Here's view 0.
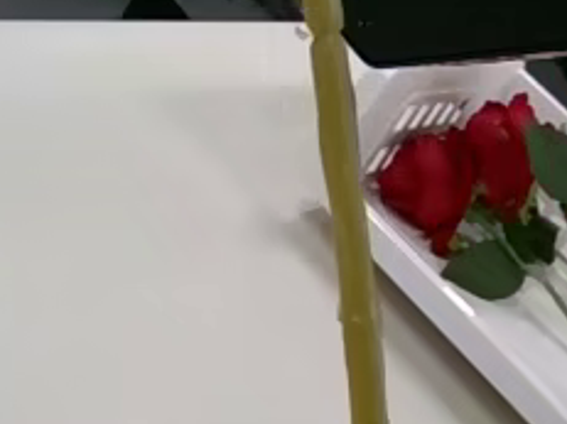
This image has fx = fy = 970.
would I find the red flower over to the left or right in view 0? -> Right.
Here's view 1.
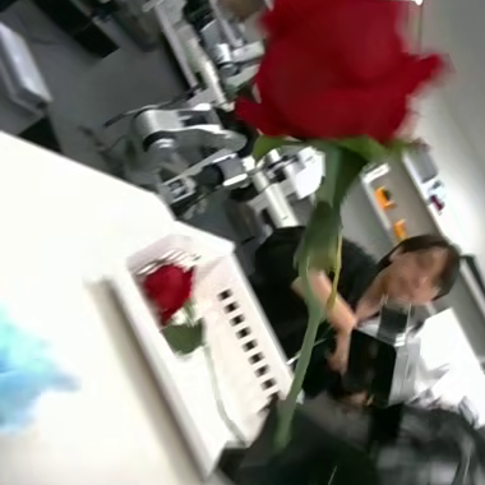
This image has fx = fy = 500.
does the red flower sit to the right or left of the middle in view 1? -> Left.
